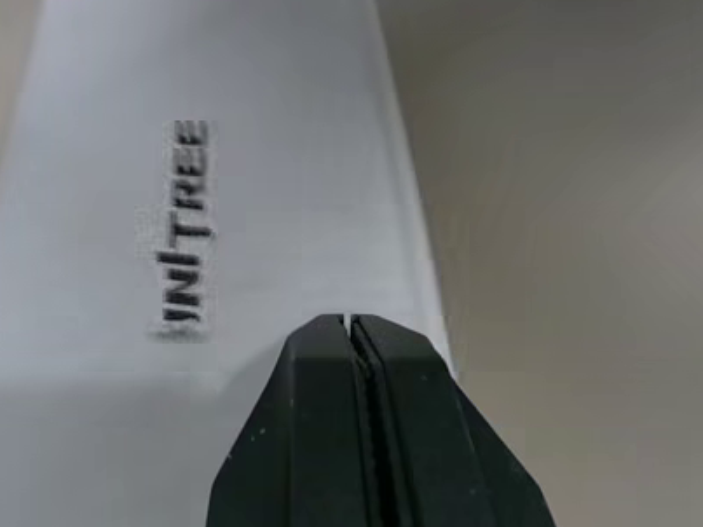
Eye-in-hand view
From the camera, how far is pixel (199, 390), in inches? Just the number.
3.8
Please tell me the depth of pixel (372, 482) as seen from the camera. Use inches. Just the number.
2.5
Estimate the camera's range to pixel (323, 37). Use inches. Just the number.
5.3
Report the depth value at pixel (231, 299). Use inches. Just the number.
4.1
